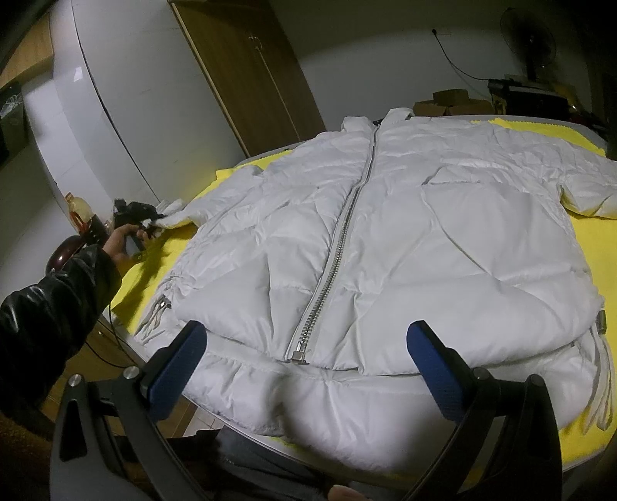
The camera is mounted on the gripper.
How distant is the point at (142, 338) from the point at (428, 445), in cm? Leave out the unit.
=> 35.3
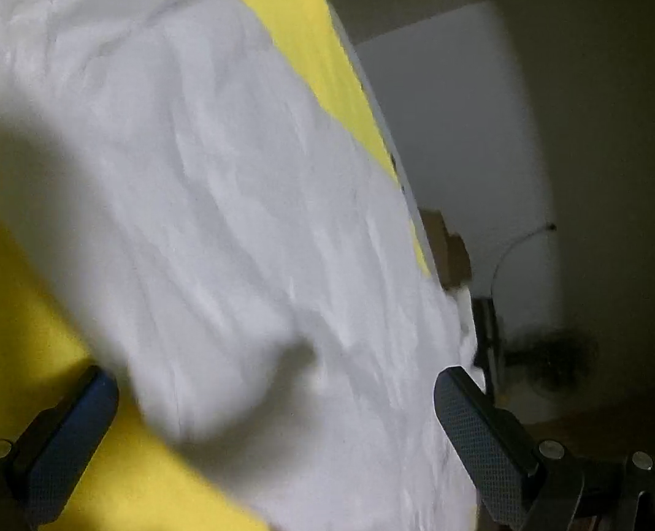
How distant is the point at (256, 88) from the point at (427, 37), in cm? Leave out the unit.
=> 182.6
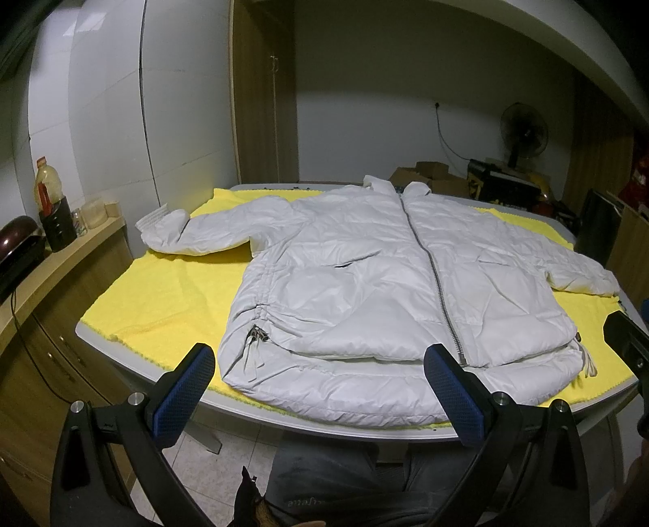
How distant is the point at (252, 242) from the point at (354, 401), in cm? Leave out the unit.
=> 31.0
